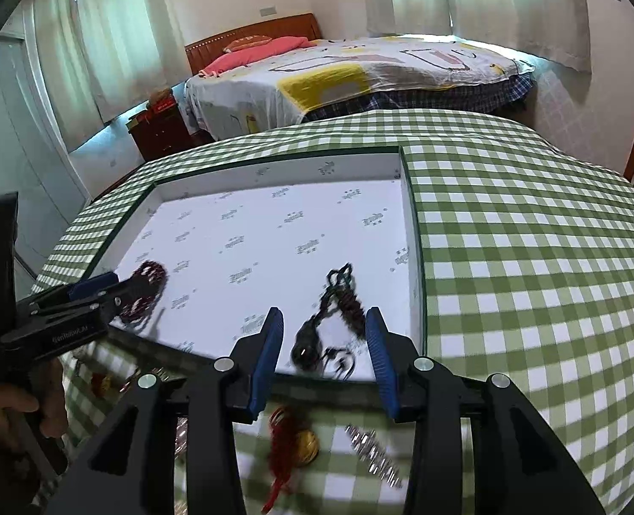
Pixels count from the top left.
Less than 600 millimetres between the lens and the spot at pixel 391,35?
No.

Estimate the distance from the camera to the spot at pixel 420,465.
Around 42 millimetres.

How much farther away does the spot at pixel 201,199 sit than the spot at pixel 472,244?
Around 125 millimetres.

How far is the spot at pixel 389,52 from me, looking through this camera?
Around 681 millimetres.

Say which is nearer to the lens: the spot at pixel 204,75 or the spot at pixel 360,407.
The spot at pixel 360,407.

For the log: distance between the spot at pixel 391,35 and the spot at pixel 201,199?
Around 1996 millimetres.

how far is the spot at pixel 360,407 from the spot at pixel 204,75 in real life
Around 2299 millimetres.

